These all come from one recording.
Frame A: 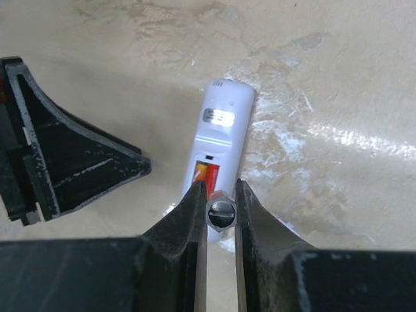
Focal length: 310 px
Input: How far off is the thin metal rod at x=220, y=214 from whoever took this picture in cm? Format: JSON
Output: {"answer_cm": 11.9}
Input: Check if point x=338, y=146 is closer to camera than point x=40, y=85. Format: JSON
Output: {"answer": true}
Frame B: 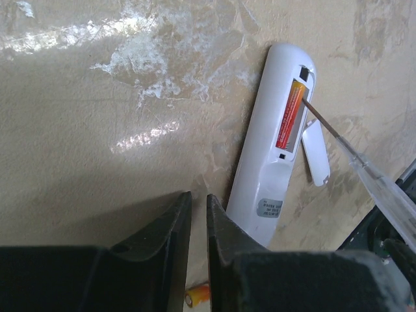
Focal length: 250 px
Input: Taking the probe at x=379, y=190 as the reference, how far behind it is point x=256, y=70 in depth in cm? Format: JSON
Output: {"answer_cm": 4.3}
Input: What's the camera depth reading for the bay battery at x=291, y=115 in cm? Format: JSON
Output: {"answer_cm": 16.3}
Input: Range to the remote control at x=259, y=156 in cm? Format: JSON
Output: {"answer_cm": 16.0}
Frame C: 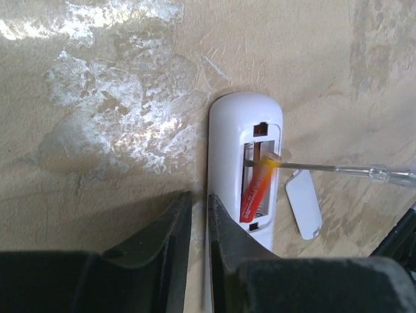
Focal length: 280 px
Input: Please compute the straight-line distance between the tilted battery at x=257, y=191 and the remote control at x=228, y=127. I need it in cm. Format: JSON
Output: {"answer_cm": 3.8}
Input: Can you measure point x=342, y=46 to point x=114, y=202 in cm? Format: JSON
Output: {"answer_cm": 19.5}
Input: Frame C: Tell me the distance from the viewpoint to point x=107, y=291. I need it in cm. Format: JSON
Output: {"answer_cm": 4.0}
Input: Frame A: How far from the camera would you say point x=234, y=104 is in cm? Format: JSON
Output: {"answer_cm": 25.8}
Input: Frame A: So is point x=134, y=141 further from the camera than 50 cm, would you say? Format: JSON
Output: {"answer": false}
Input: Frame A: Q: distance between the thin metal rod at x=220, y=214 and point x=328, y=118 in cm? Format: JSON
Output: {"answer_cm": 17.1}
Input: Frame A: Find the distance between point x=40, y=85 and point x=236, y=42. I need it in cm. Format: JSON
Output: {"answer_cm": 22.9}
